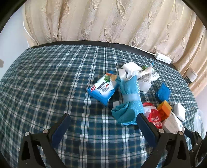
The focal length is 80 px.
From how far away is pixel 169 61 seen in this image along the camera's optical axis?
43.2 centimetres

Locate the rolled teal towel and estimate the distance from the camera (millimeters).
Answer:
(130, 102), 130 millimeters

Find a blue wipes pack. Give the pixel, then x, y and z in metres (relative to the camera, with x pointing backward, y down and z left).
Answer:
[102, 89], at (-0.165, -0.003, 0.004)

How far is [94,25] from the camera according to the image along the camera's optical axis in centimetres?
29.9

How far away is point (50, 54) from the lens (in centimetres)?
25.8

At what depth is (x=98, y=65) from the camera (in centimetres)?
24.6

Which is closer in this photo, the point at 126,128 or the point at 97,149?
the point at 97,149

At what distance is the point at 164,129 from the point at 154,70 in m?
0.265

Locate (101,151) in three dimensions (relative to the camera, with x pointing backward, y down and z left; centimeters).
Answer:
(-10.9, 10.5, 0.5)

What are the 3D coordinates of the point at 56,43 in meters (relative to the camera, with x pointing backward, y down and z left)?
(-0.330, -0.266, 0.265)

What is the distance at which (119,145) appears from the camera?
119 millimetres

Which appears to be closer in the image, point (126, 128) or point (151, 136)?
point (151, 136)

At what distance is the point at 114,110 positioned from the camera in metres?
0.138

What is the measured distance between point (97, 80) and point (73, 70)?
83mm

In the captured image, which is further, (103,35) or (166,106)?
(103,35)

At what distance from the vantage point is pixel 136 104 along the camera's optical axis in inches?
5.01

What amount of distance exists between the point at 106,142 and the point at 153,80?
0.216m

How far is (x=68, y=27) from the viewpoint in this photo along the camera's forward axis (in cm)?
28.7

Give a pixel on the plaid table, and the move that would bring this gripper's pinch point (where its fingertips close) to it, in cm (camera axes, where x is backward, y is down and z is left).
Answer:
[52, 82], offset (-4.6, -5.6, 13.6)

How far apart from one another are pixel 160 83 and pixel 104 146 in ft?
0.933
